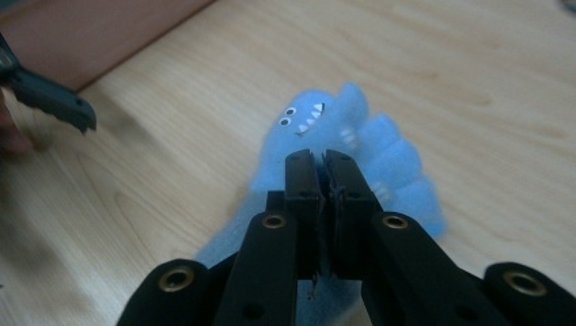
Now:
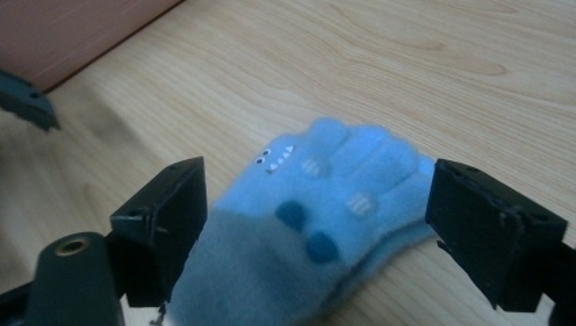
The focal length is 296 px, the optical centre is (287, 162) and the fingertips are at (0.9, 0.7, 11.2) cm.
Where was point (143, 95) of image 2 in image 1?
[163, 107]
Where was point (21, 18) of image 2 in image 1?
[52, 31]
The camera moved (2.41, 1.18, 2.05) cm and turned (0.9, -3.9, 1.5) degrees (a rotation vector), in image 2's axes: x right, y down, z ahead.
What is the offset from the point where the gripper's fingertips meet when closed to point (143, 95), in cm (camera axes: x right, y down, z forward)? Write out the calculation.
In image 1: (163, 107)
Lens distortion: small
With the camera's turn undone = (163, 107) rotated by (-0.9, 3.9, -1.5) degrees = (185, 116)
Shift in x = 185 - 143 = 42 px
Pixels from centre = 185 - 287 = -102 px
Depth = (focal length * move right - pixels from centre * move ahead) / shift = (296 * 2.41 - (-102) * 2.05) / 42 = (713.36 - (-209.1)) / 42 = 922.46 / 42 = 22.0 cm
Right of the camera = (x - centre x) * depth / focal length = (143 - 287) * 22.0 / 296 = -10.7 cm
Down from the camera = (y - centre y) * depth / focal length = (95 - 162) * 22.0 / 296 = -5.0 cm
From the fingertips = (right, down, depth) - fingertips = (-10.7, -5.0, 22.0) - (0.9, 0.7, 11.2) = (-11.6, -5.7, 10.8) cm
Is that point where the fingertips would close? no
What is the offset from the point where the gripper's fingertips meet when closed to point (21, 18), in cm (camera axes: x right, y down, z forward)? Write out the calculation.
In image 1: (52, 31)
Lens distortion: small
With the camera's turn undone = (52, 31) rotated by (-0.9, 3.9, -1.5) degrees = (82, 48)
Shift in x = 82 - 21 = 61 px
Pixels from centre = 82 - 287 = -205 px
Depth = (focal length * move right - pixels from centre * move ahead) / shift = (296 * 2.41 - (-205) * 2.05) / 61 = (713.36 - (-420.25)) / 61 = 1133.61 / 61 = 18.6 cm
Right of the camera = (x - centre x) * depth / focal length = (21 - 287) * 18.6 / 296 = -16.7 cm
Down from the camera = (y - centre y) * depth / focal length = (18 - 162) * 18.6 / 296 = -9.0 cm
From the fingertips = (right, down, depth) - fingertips = (-16.7, -9.0, 18.6) - (0.9, 0.7, 11.2) = (-17.6, -9.7, 7.4) cm
Is that point where the fingertips would close? no
